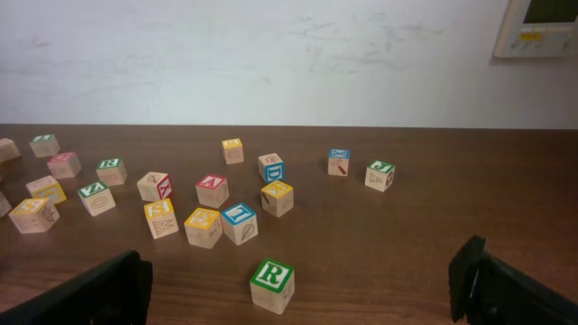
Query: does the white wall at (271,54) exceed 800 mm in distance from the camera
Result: no
